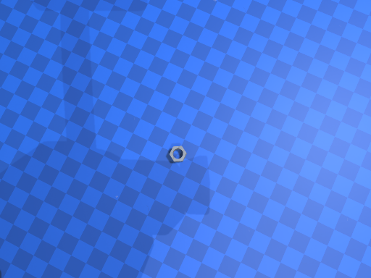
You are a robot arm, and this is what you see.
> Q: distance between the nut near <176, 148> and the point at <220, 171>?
1.3in.
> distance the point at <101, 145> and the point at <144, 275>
3.5in.
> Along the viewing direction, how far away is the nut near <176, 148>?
8.4in.
